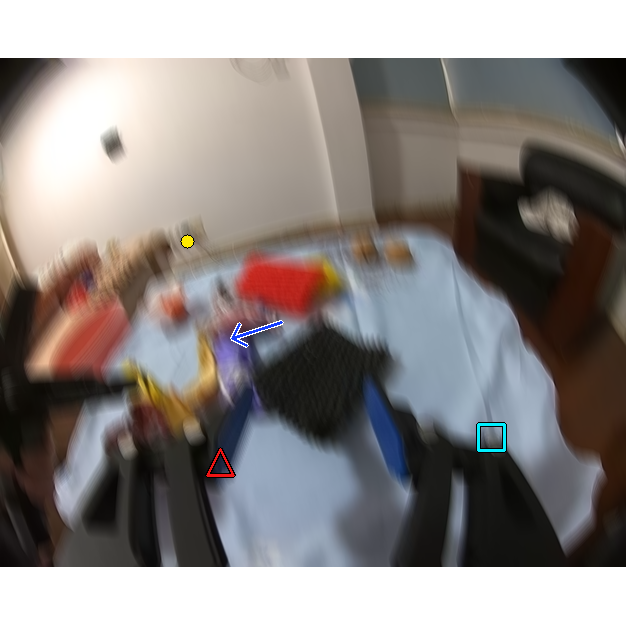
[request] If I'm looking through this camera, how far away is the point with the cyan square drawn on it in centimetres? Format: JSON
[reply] {"value_cm": 6.1}
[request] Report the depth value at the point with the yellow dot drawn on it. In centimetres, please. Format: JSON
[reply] {"value_cm": 162.1}
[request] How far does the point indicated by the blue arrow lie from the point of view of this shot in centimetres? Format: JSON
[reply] {"value_cm": 24.0}
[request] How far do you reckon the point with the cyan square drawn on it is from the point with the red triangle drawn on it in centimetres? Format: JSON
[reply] {"value_cm": 9.4}
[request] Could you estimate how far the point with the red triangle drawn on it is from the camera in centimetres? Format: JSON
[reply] {"value_cm": 6.6}
